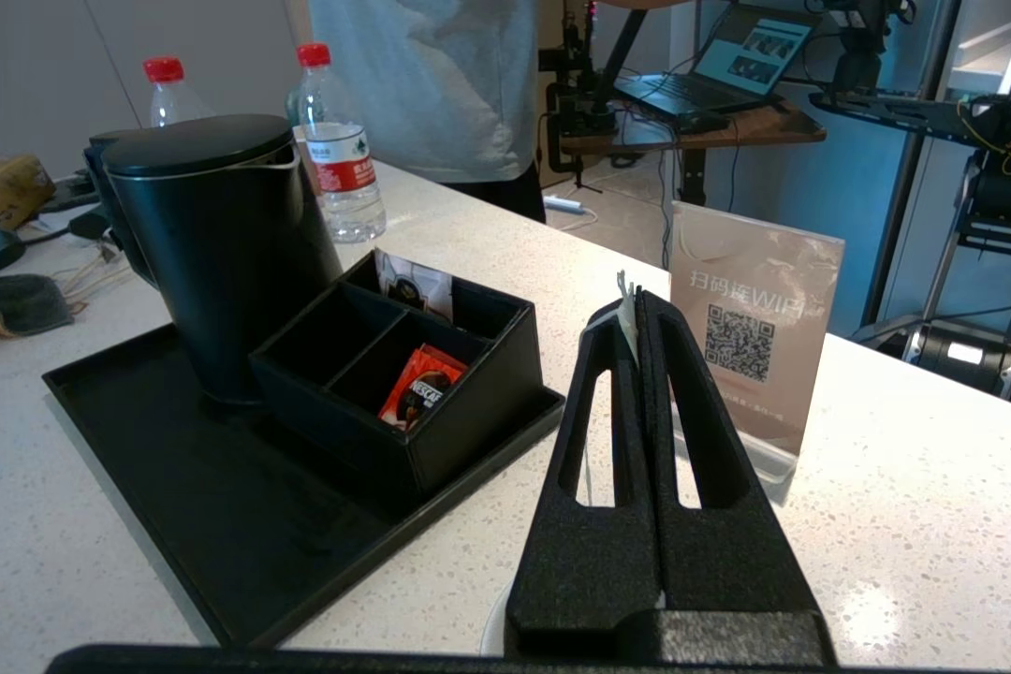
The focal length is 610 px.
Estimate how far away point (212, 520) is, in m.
0.376
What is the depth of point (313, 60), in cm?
63.5
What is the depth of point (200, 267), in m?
0.407
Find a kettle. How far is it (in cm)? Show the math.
Location: (219, 212)
Opposite edges: (149, 282), (322, 220)
Apparent size = sqrt((322 - 149)^2 + (282 - 220)^2) = 184 px
True size ≈ 12.6 cm
Distance = focal length * true size / apparent size = 610 * 12.6 / 184 = 41.8 cm
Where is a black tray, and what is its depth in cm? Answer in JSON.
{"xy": [272, 527], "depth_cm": 37.0}
